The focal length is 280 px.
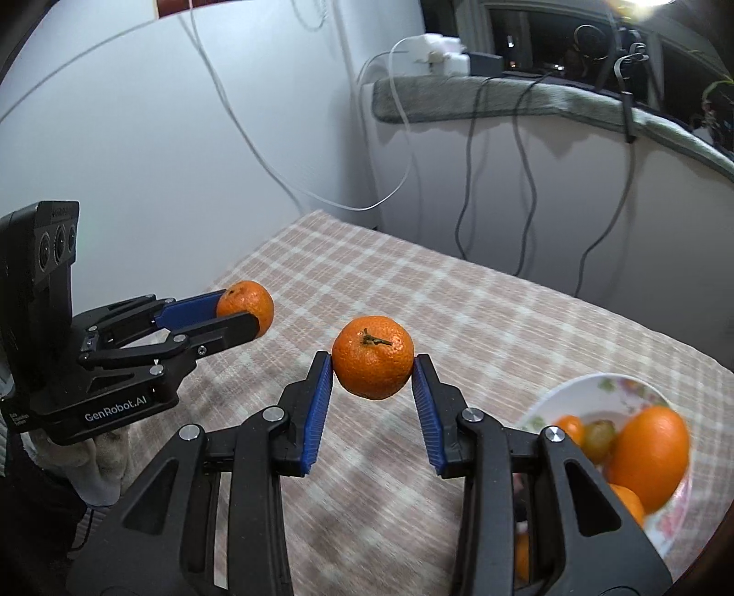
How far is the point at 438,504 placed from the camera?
142 mm

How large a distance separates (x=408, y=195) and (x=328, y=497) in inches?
20.10

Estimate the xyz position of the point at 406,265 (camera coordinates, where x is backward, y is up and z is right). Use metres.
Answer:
(-0.318, 0.028, 0.042)

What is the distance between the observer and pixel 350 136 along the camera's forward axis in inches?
18.84

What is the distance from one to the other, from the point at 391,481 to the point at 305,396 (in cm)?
12.5

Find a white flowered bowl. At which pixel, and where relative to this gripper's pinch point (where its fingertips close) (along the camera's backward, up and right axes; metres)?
(591,389), offset (-0.015, -0.035, 0.156)

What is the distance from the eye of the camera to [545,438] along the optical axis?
6.1cm

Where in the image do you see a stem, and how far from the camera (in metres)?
(370,339), 0.114 metres

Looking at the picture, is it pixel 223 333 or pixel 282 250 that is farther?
pixel 282 250

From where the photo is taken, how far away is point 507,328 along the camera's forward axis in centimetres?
23.4

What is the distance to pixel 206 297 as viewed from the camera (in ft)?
0.547

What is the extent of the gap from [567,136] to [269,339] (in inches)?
17.76

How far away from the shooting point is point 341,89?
41.4cm

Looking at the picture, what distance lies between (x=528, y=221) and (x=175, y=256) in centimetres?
53.0

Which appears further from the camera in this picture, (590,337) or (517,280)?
(517,280)

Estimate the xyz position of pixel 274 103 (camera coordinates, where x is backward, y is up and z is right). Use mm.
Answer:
(-339, 278, -141)

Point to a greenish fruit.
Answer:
[599, 440]

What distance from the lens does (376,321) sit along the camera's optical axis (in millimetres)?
122

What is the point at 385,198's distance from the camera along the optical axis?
56.8 cm

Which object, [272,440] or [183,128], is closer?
[272,440]
